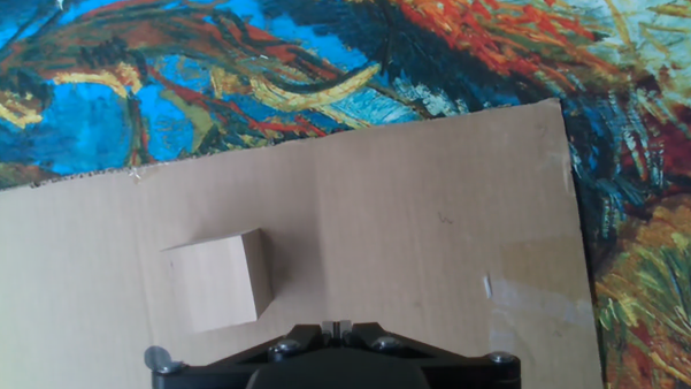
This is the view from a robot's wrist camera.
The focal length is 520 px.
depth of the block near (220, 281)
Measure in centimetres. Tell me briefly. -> The block near (220, 281) lies at roughly 35.9 centimetres from the camera.
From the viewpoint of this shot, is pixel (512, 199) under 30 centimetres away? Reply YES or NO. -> NO
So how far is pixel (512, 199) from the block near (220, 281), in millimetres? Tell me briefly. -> The straight-line distance between pixel (512, 199) and the block near (220, 281) is 232 millimetres.
